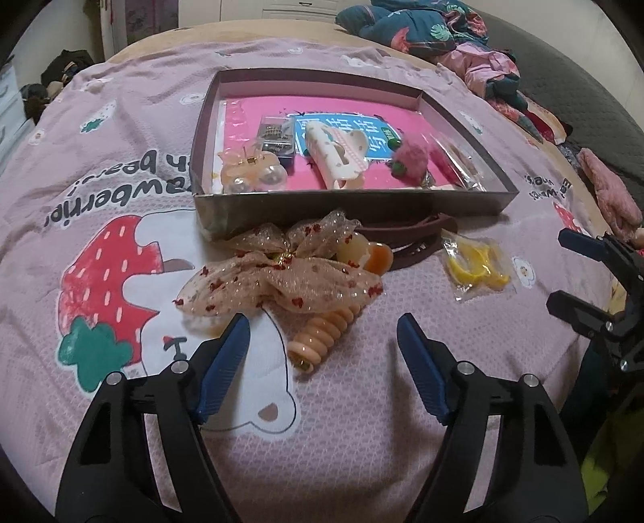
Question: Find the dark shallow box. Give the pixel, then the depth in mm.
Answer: (345, 200), 141mm

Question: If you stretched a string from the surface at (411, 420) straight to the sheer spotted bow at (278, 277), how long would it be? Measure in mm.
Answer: 105mm

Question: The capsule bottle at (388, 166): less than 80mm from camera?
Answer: I can't see the capsule bottle here.

